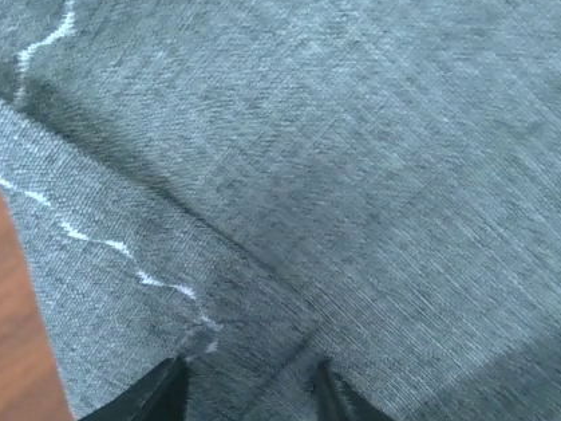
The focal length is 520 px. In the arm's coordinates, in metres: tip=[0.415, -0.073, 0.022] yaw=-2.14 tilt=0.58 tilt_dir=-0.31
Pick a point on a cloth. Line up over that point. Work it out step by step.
Cloth: pixel (414, 172)
Where the gripper would land: (254, 365)
Error right in the image ≈ 0.041 m
Error up in the image ≈ 0.056 m
Image right, in the arm's axes = (cos(yaw), sin(yaw)) = (cos(-2.14), sin(-2.14)) = (-0.539, -0.842)
Image up, in the arm's axes = (-sin(yaw), cos(yaw)) = (0.842, -0.539)
Move = error right × image right + error up × image up = 0.041 × (-0.539, -0.842) + 0.056 × (0.842, -0.539) = (0.025, -0.065) m
New position = tip + move = (0.415, -0.073) + (0.025, -0.065) = (0.440, -0.138) m
Length of the move = √(0.025² + (-0.065)²) = 0.070 m
Lined up before moving (within 0.02 m)? 0.070 ≥ 0.02, so no
